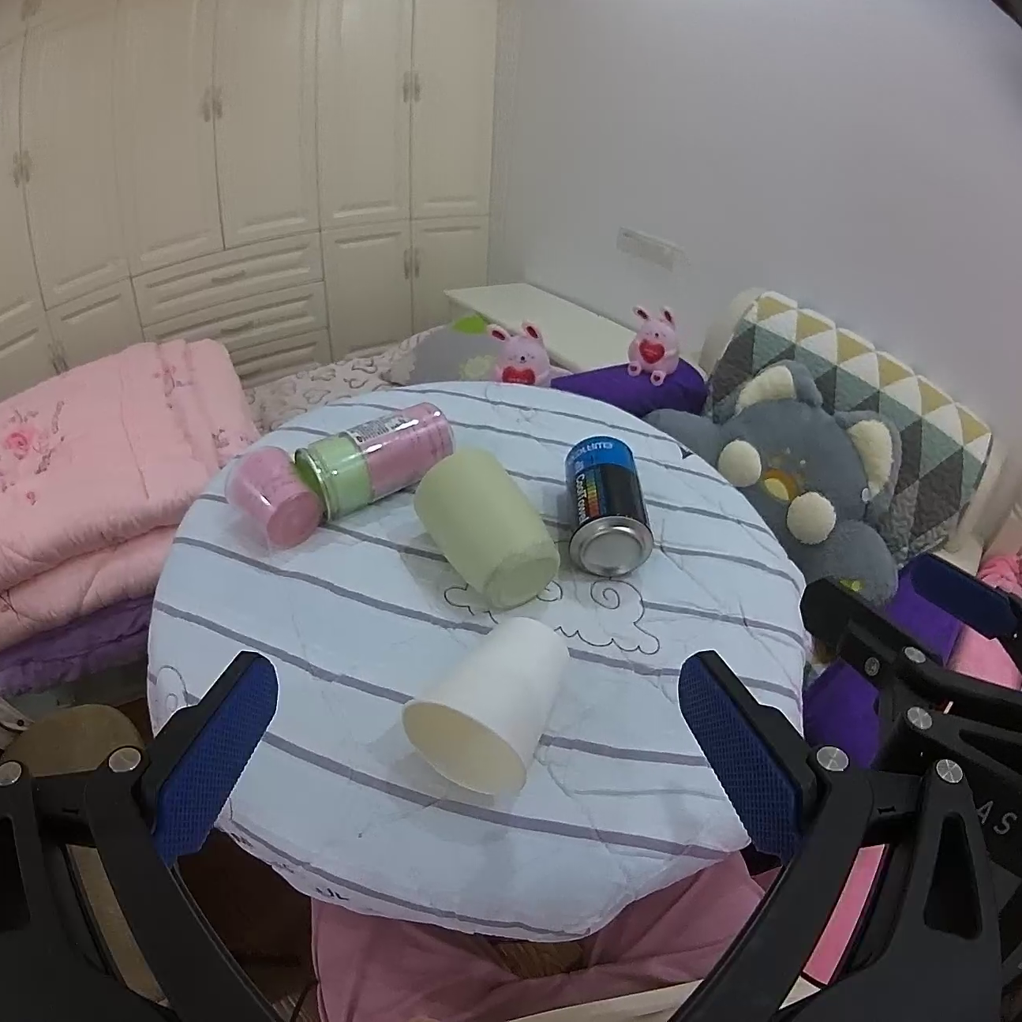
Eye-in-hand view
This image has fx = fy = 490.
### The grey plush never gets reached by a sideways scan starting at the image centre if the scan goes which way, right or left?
left

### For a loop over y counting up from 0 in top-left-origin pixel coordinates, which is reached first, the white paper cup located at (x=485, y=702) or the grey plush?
the grey plush

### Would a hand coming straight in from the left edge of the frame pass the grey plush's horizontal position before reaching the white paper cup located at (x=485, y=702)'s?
no

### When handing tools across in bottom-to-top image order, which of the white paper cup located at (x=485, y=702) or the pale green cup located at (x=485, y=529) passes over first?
the white paper cup

